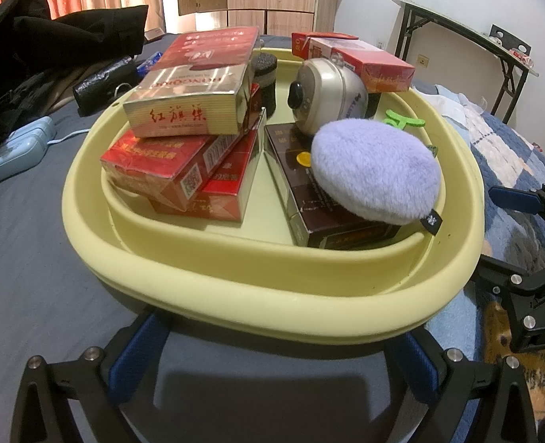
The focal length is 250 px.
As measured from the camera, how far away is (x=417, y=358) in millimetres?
69

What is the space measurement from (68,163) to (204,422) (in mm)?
200

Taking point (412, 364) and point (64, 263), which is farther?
point (64, 263)

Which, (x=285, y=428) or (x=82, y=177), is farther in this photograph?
(x=82, y=177)

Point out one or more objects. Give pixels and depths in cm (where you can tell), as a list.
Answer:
- purple plush ball (375, 170)
- pale yellow basin (276, 289)
- dark brown box (315, 217): 9.6 cm
- folding table (474, 39)
- silver round clock (327, 90)
- red-and-gold carton (196, 90)

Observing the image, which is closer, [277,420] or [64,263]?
[277,420]

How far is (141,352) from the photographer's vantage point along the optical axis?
73mm

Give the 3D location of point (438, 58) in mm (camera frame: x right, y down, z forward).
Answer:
(1145, -1159, 1141)

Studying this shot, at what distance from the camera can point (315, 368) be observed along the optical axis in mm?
88

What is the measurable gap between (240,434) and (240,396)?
17mm

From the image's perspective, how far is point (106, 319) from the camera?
0.091m

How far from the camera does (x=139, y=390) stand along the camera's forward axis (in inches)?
3.00

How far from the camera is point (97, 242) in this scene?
6.9 cm

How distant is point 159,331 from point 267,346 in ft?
0.149

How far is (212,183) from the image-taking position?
10.3 centimetres

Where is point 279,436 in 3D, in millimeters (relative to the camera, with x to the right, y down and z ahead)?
(3, 84, 69)

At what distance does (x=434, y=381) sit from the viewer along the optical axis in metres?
0.056

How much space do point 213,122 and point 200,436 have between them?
0.123 metres
